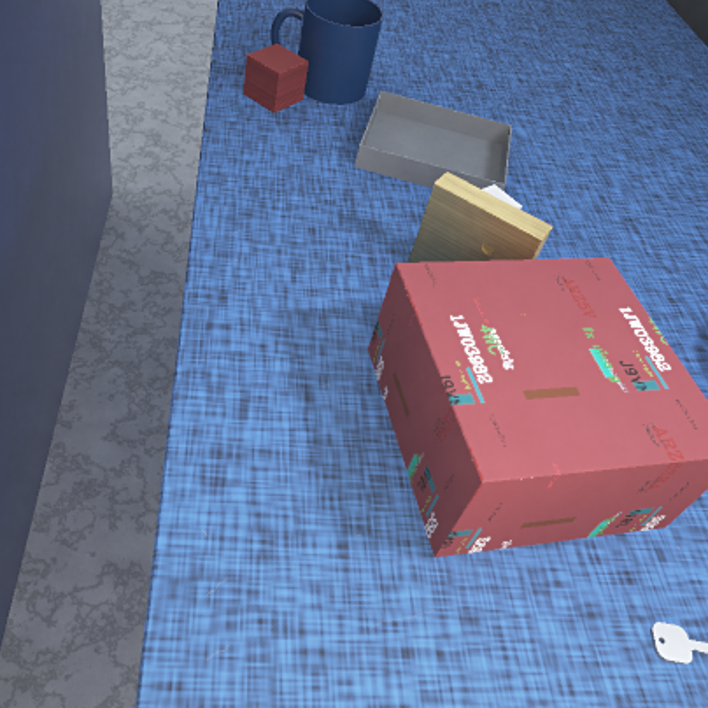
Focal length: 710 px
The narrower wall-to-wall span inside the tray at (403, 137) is 11.7 centimetres.
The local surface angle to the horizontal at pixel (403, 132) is 0 deg.
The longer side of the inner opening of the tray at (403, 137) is 14.9 centimetres.
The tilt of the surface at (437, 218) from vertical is 0 deg.
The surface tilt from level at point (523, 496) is 90 deg.
